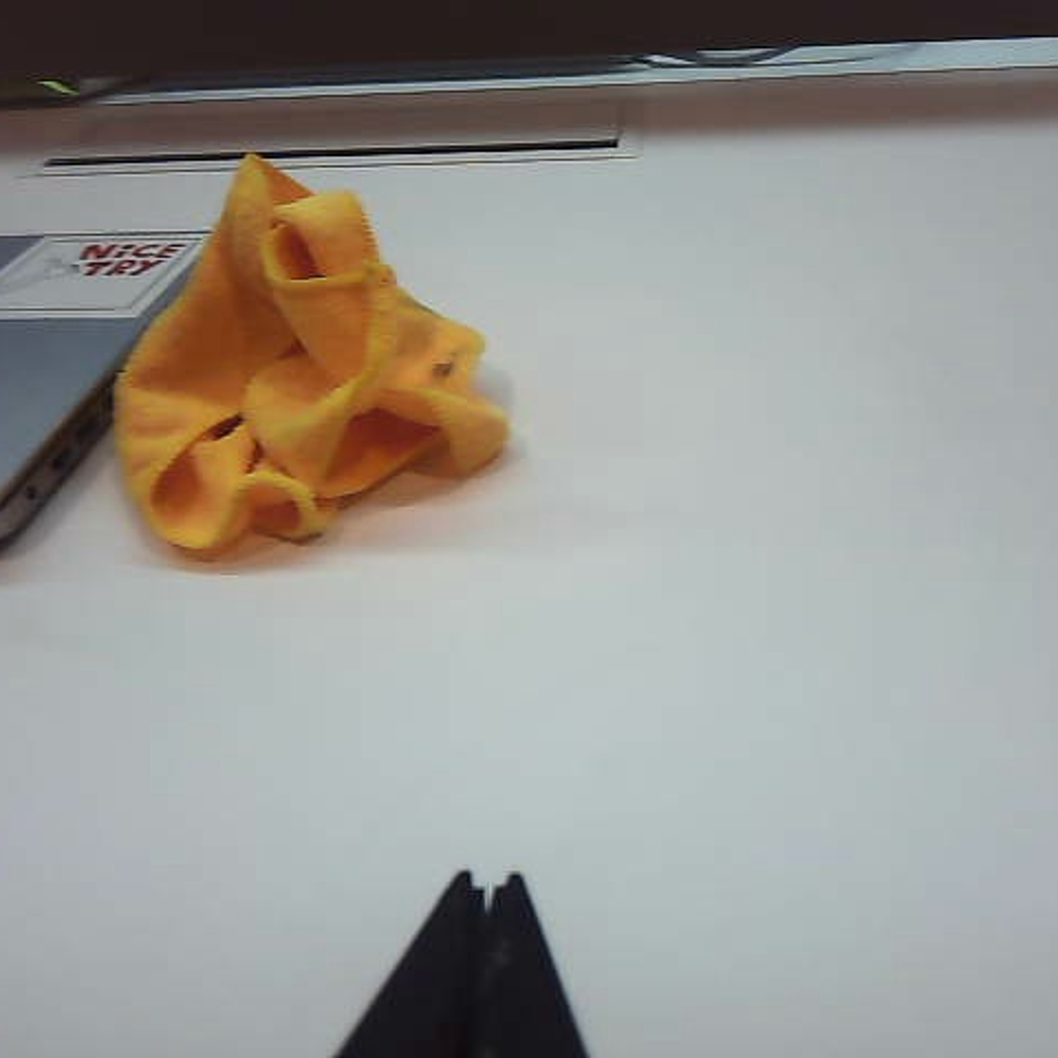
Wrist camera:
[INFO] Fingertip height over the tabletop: 11.3 centimeters
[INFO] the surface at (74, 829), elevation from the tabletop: 0.0 centimeters
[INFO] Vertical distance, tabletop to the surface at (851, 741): 0.0 centimeters
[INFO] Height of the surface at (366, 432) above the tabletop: 1.7 centimeters
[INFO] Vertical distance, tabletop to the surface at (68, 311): 1.9 centimeters
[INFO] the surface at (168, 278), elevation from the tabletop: 1.9 centimeters
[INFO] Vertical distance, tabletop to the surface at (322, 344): 4.4 centimeters
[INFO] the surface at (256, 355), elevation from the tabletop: 2.8 centimeters
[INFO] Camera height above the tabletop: 20.1 centimeters
